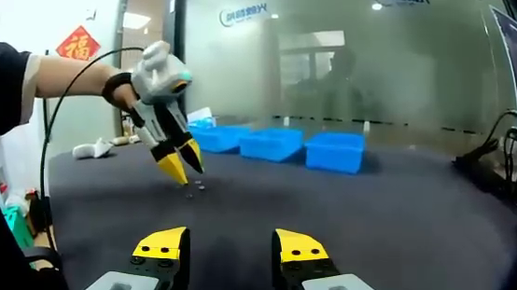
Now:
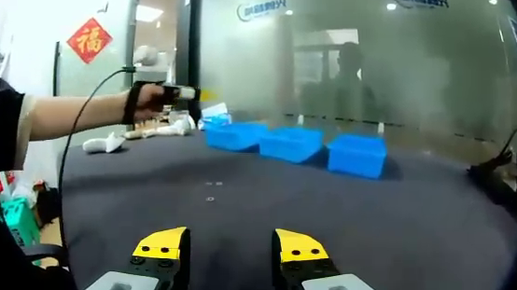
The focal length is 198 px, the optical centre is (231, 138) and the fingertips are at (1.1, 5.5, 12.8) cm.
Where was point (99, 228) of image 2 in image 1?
[91, 234]
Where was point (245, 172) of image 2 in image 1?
[229, 172]
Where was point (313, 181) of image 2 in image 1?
[294, 179]
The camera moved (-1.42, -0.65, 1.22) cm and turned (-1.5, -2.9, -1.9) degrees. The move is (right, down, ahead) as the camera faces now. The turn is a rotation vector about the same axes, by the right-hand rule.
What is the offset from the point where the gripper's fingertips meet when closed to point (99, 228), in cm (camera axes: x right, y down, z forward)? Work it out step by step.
In image 1: (91, 234)
Lens distortion: too large to triangulate
Depth by eye ≈ 17.1 cm
Right of the camera ≈ -15.1 cm
Down from the camera ≈ 10.4 cm
From the fingertips = (right, down, depth) - fingertips = (-15.1, 10.4, 17.1) - (1.1, 5.5, 12.8) = (-16.2, 4.9, 4.3) cm
Between the fingers? no
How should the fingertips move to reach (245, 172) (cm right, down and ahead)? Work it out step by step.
In image 1: (229, 172)
Lens distortion: small
With the camera's turn undone = (229, 172) rotated by (1.5, 2.9, 1.9) degrees = (238, 167)
Parallax in x = 238 - 245 = -7 px, too small to triangulate
Depth by eye ≈ 36.9 cm
Right of the camera = (x - centre x) · depth / focal length = (245 - 231) · 36.9 / 198 = 2.6 cm
Down from the camera = (y - centre y) · depth / focal length = (172 - 138) · 36.9 / 198 = 6.3 cm
From the fingertips = (right, down, depth) - fingertips = (2.6, 6.3, 36.9) - (1.1, 5.5, 12.8) = (1.5, 0.8, 24.1) cm
Between the fingers? no
